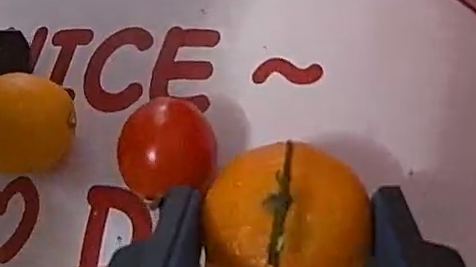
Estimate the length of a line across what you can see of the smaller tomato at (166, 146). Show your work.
True size ≈ 2.7 cm
Edges: (116, 158), (214, 135)
Size in the image = √((214 - 116)² + (158 - 135)²) = 101 px
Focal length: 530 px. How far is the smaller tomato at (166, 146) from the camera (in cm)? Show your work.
Distance from the camera = focal length · true size / size in the image = 530 · 2.7 / 101 = 14.2 cm
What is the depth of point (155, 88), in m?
0.164
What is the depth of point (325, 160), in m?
0.112
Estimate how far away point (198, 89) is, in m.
0.161
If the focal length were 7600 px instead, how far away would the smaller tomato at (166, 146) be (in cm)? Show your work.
Distance from the camera = focal length · true size / size in the image = 7600 · 2.7 / 101 = 203.2 cm
